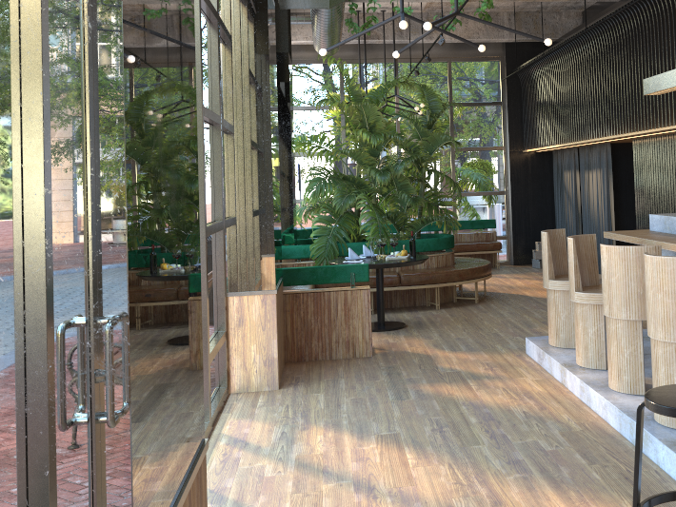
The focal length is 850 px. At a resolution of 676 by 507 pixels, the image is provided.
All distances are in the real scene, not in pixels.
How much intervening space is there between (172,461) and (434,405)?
12.9 feet

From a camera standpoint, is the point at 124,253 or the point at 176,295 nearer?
the point at 124,253

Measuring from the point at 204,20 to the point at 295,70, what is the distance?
869cm

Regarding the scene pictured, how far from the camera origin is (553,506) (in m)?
4.16

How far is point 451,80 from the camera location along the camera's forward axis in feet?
48.7

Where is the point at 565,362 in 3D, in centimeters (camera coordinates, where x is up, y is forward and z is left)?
(-85, 650, -175)

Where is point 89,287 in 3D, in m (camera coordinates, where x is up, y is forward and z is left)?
(-0.07, 1.88, 0.51)

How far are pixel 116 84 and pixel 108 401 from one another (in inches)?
26.2

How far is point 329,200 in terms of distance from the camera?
11.2 meters

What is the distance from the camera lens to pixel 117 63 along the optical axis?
185 cm

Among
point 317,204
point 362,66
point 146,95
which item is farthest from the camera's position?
point 362,66

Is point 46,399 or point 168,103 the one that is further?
point 168,103

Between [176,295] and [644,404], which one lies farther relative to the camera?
[644,404]

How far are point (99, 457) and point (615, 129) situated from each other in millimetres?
9137

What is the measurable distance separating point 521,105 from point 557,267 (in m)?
8.04

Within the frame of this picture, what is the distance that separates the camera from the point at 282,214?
1083 centimetres

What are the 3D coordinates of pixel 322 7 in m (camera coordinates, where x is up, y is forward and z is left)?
(2.41, 8.20, 0.17)

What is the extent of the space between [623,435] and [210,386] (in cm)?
292

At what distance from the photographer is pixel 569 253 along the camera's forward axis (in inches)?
248

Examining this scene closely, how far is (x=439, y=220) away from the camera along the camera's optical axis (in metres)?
11.3

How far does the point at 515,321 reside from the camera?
30.6ft

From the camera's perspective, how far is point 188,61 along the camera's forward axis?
2.72 meters

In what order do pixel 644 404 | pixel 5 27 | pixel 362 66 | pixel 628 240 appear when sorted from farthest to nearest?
pixel 362 66 → pixel 628 240 → pixel 644 404 → pixel 5 27
